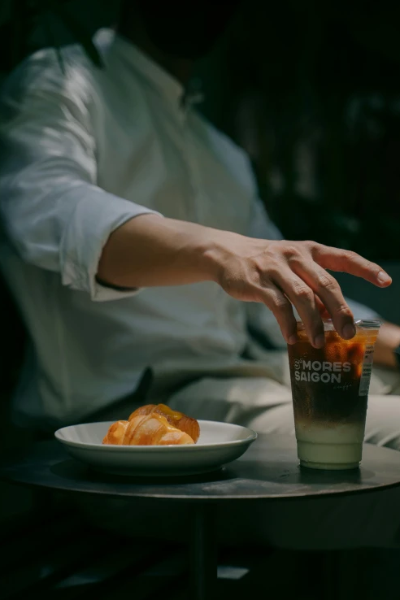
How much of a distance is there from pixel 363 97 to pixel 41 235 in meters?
2.68

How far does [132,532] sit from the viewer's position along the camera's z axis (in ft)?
4.07

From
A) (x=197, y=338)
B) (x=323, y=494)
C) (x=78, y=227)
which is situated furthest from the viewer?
(x=197, y=338)

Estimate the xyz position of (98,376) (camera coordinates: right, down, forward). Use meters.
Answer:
(-0.20, 0.15, 1.52)

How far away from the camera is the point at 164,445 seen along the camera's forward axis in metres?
0.84

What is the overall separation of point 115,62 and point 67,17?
0.27 metres

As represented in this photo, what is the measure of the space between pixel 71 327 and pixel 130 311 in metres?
0.12

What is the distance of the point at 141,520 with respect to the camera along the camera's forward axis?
1.23 meters

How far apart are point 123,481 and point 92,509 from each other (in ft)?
1.47

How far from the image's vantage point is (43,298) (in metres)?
1.50

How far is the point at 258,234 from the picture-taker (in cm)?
201

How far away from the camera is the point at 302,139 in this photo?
11.2 ft

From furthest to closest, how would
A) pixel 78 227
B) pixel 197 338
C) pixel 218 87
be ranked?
1. pixel 218 87
2. pixel 197 338
3. pixel 78 227

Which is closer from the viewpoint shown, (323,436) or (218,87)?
(323,436)

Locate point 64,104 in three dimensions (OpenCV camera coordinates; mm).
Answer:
(-255, -368, 1477)

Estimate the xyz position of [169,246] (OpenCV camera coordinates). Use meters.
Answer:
(-0.04, -0.08, 1.10)

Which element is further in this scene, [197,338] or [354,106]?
[354,106]

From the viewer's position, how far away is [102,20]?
213 centimetres

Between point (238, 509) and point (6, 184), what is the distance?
0.69 metres

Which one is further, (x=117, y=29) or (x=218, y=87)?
(x=218, y=87)

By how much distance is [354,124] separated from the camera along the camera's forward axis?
3.49m

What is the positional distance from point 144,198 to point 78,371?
37cm

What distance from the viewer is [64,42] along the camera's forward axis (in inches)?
77.9
